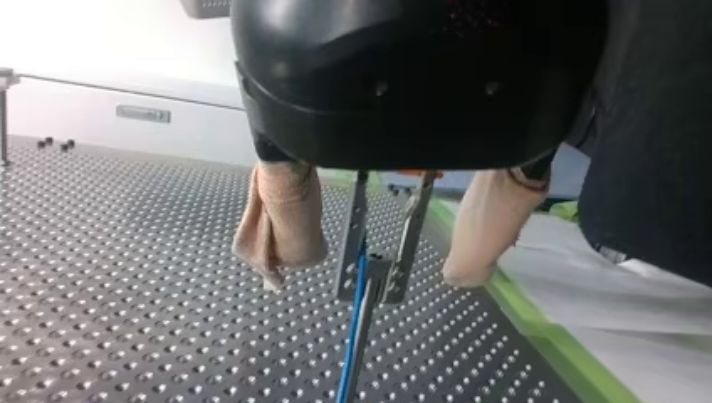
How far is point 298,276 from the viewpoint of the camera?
475 millimetres

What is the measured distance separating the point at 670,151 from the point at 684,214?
9.5cm

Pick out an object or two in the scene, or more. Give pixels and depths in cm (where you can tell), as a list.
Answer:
- blue cable (353,329)
- two-pronged metal clip (351,234): 20.5 cm

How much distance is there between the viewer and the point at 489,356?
40.4 cm

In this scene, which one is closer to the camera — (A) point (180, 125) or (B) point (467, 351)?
(B) point (467, 351)

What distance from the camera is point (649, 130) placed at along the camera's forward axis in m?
0.790

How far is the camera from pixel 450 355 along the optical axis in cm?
39.5

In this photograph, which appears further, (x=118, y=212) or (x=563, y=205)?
(x=563, y=205)

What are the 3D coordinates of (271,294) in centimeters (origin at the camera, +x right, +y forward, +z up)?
(-7.6, 43.0, -6.5)

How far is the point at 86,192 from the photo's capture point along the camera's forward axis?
58.3 cm

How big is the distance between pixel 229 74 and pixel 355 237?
1208 mm

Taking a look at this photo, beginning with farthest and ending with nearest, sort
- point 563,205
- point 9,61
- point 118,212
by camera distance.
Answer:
1. point 9,61
2. point 563,205
3. point 118,212

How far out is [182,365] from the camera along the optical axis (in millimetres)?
322

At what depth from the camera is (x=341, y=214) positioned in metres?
0.684

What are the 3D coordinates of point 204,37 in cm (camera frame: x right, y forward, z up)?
(-39.2, 127.1, 44.6)

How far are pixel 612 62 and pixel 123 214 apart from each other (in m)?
1.104

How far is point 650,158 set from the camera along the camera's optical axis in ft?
2.587

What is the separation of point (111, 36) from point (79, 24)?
2.86 inches
